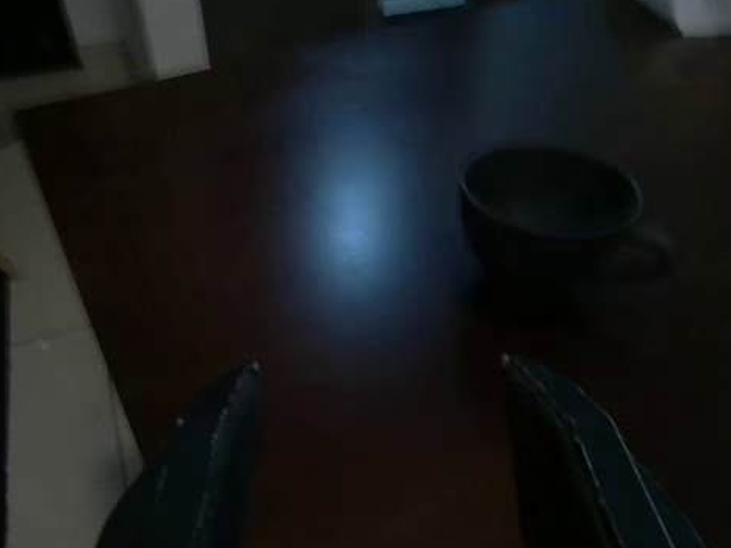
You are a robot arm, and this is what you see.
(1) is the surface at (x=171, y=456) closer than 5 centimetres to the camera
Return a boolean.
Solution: false
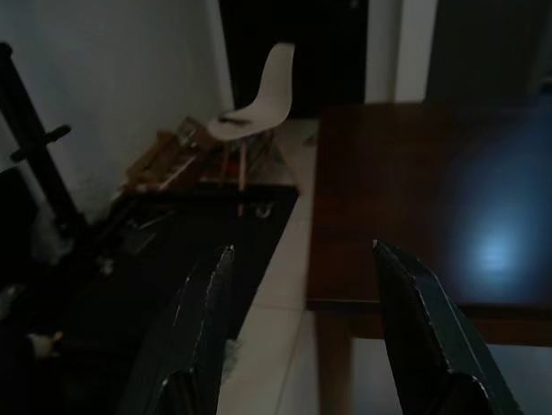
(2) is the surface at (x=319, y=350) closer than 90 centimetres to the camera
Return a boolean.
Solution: true
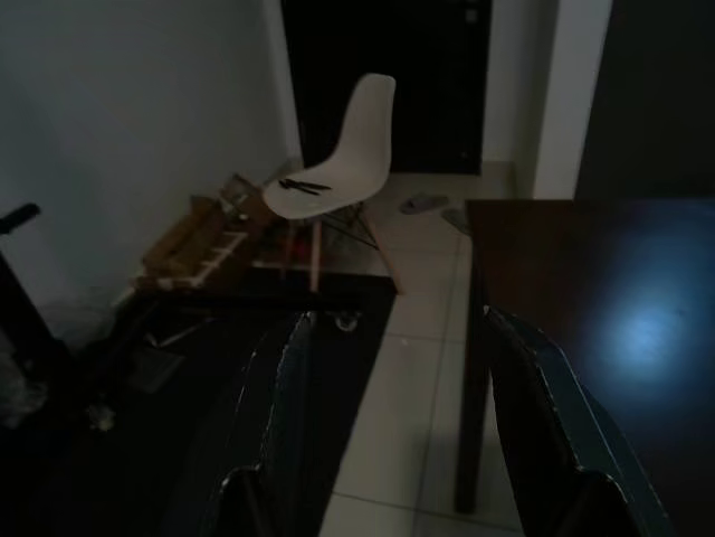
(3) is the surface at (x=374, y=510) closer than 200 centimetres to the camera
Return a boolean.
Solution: true
